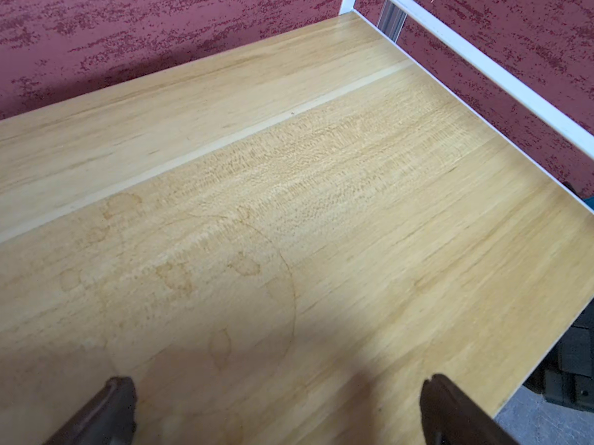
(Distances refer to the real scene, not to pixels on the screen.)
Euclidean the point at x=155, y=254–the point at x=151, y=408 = 1.9 inches
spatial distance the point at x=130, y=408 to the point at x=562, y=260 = 6.9 inches
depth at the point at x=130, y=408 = 3.7 inches
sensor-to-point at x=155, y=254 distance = 4.8 inches
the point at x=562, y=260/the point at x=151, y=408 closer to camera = the point at x=151, y=408
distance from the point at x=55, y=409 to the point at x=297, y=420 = 2.8 inches
